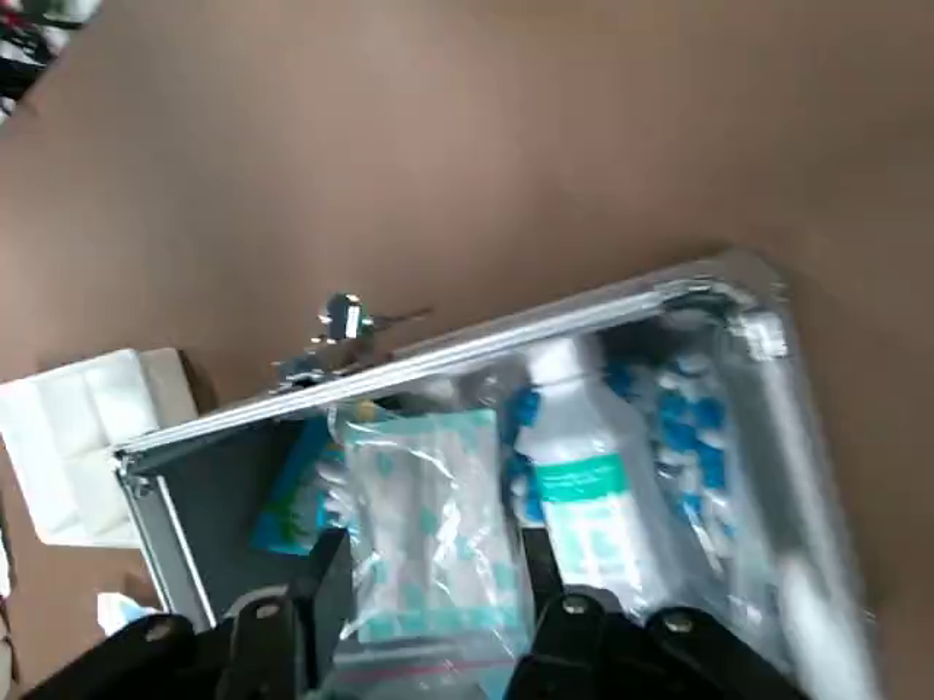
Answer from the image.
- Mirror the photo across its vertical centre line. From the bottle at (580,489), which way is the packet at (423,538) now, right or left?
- right
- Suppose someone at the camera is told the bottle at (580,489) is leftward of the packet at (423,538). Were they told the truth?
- no
